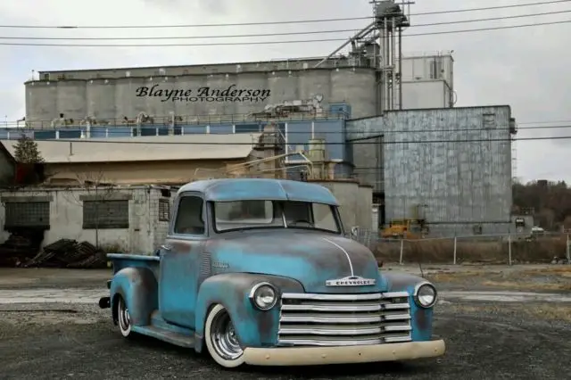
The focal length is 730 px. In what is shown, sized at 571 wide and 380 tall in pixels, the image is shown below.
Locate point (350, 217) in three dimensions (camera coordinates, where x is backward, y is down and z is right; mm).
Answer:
(-45969, 1707, 4058)

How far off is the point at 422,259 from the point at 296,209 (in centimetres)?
2806

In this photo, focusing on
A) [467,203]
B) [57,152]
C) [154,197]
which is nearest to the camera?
[154,197]

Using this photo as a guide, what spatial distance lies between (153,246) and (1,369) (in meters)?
26.6

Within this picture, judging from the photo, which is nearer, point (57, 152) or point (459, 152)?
point (57, 152)

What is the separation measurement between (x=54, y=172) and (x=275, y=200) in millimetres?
42771

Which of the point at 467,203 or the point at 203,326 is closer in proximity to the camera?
the point at 203,326

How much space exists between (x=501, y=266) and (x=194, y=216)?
2712 centimetres

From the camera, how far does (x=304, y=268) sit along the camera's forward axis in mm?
7191

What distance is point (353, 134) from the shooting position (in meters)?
69.5

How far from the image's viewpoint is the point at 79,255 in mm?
32250

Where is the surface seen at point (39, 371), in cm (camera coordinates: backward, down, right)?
(-774, 192, -260)

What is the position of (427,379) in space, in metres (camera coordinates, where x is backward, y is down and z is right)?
(-7.22, 1.87, 1.40)

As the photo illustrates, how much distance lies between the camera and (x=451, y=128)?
206ft

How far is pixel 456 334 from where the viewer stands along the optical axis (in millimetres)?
10664

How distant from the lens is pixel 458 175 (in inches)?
2470

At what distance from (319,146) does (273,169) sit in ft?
15.3

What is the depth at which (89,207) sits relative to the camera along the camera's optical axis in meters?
35.2

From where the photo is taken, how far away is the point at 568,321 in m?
12.5

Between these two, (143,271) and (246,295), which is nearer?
(246,295)

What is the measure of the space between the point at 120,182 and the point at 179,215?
38.9 m

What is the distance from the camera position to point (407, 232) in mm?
56969

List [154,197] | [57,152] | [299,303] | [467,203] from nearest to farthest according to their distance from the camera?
[299,303] < [154,197] < [57,152] < [467,203]
